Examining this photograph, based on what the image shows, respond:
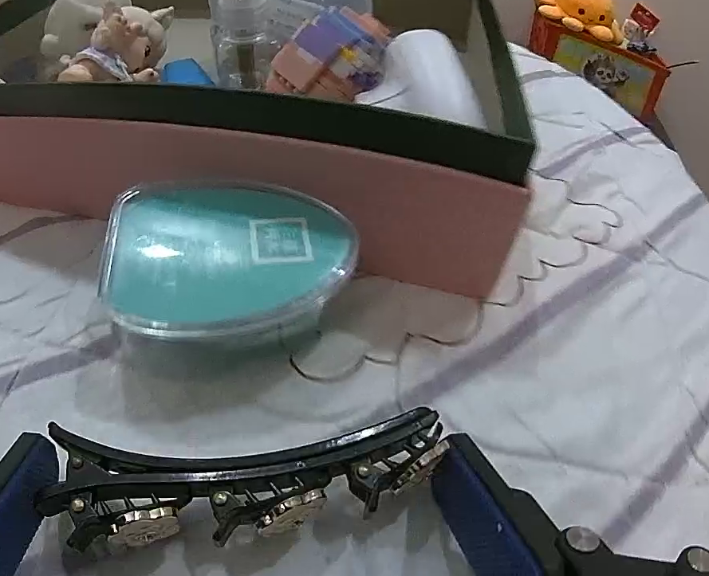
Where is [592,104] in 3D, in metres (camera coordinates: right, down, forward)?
(0.159, -0.115, 0.275)

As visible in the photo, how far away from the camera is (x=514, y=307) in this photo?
0.161 m

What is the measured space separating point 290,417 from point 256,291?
0.035m

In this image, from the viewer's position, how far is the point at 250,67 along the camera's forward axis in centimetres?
19.7

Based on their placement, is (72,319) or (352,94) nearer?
(72,319)

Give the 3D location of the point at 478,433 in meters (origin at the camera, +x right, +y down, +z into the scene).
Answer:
(0.036, 0.039, 0.130)

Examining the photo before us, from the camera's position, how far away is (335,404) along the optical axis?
0.132 meters

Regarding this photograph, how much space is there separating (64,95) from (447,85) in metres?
0.125

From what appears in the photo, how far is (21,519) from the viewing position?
0.076 meters

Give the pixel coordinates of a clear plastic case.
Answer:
(231, 257)

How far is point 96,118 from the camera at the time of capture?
0.134 meters

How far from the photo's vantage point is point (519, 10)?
1.089 m

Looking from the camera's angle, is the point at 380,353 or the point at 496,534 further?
the point at 380,353

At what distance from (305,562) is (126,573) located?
43mm

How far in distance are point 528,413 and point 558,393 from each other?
14mm

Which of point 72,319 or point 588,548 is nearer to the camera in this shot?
point 588,548

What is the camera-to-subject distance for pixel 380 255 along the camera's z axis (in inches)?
6.14

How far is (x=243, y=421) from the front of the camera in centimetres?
12.5
